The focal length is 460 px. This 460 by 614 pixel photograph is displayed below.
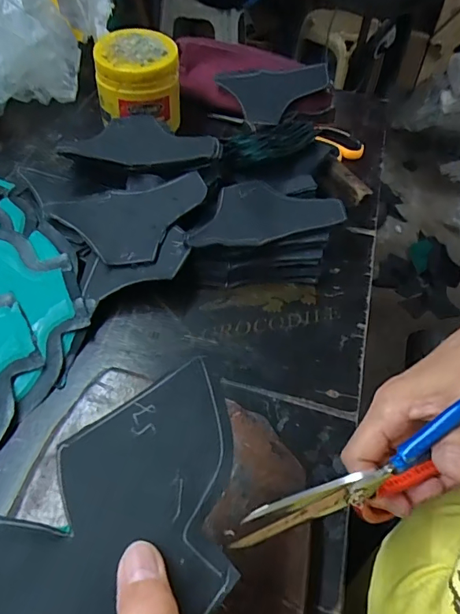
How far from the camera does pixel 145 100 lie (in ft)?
1.729

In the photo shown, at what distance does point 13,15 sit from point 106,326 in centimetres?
40.4

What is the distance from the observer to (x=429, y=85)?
1.741 meters

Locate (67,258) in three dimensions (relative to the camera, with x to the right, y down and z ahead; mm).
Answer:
(-140, -42, 396)

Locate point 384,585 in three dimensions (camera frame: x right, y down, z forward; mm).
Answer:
(103, 186, 307)

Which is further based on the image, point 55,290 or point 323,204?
point 323,204

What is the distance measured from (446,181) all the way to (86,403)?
191.2 cm

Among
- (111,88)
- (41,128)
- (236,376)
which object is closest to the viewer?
(236,376)

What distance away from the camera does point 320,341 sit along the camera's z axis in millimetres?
386

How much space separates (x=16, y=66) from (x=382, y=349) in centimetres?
115.2

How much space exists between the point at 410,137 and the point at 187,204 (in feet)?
5.566

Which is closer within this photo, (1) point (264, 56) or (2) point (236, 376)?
(2) point (236, 376)

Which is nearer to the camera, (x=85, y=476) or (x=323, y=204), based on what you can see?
(x=85, y=476)

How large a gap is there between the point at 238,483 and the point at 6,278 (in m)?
0.247

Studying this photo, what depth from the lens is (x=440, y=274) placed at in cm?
149.5

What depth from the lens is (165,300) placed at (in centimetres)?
40.7

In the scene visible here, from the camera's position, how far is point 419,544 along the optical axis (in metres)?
0.306

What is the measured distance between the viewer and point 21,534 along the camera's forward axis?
184 millimetres

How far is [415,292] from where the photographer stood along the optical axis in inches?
57.41

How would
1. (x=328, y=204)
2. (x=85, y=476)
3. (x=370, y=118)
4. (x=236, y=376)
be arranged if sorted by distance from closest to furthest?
1. (x=85, y=476)
2. (x=236, y=376)
3. (x=328, y=204)
4. (x=370, y=118)

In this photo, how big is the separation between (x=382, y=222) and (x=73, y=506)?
1.611 metres

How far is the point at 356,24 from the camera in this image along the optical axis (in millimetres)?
1701

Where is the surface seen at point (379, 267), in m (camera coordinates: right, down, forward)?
(0.492, -0.130, 1.514)
